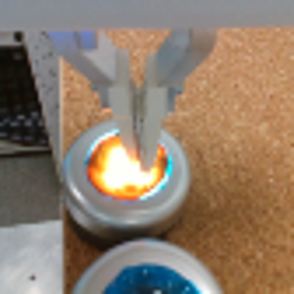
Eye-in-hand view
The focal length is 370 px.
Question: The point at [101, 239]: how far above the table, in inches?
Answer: Roughly 0.7 inches

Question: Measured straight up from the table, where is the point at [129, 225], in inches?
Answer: Roughly 1.2 inches

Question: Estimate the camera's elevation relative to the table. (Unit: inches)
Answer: Roughly 7.7 inches

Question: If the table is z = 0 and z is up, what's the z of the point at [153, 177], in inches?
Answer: Roughly 1.7 inches

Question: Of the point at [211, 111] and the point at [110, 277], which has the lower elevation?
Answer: The point at [211, 111]

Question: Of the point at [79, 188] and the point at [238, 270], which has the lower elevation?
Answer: The point at [238, 270]

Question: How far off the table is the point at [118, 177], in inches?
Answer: Roughly 1.7 inches

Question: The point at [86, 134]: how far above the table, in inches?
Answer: Roughly 1.4 inches

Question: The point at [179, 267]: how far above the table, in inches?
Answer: Roughly 1.5 inches

